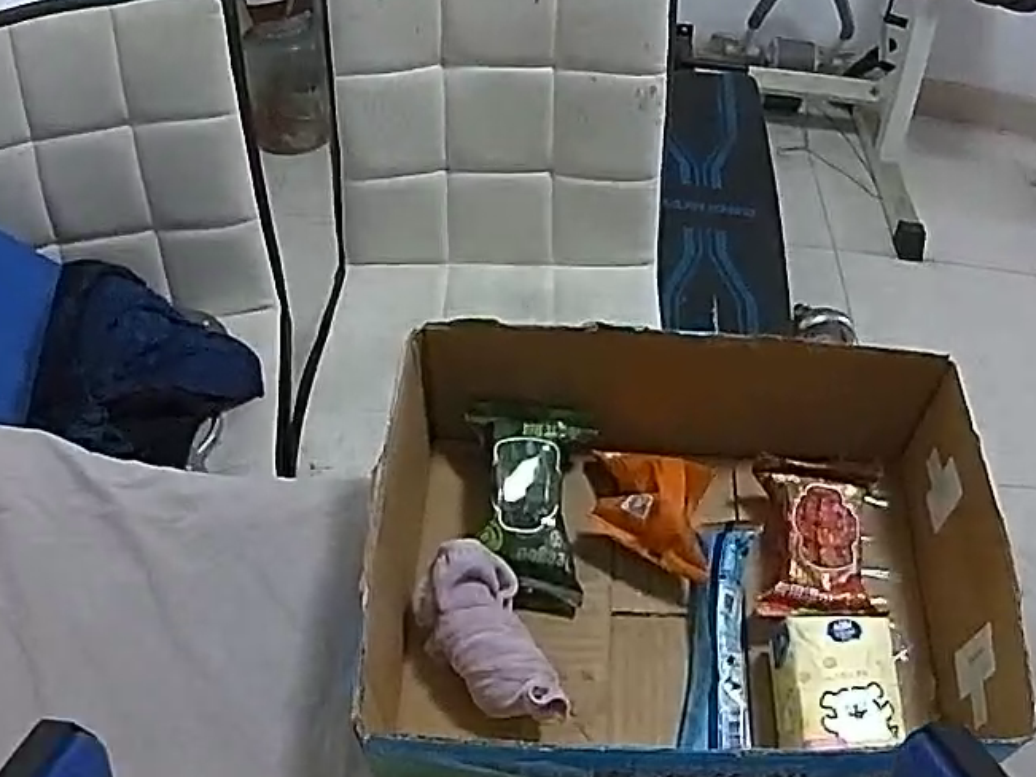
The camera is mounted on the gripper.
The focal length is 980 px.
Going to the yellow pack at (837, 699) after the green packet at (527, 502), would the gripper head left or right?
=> Right.
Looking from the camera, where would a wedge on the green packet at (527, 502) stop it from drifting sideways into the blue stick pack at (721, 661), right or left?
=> Right.
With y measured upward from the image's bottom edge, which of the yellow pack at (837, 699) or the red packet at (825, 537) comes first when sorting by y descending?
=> The red packet.
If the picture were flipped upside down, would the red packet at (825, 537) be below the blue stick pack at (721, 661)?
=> Yes.
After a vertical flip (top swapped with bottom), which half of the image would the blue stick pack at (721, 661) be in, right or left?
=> Right.
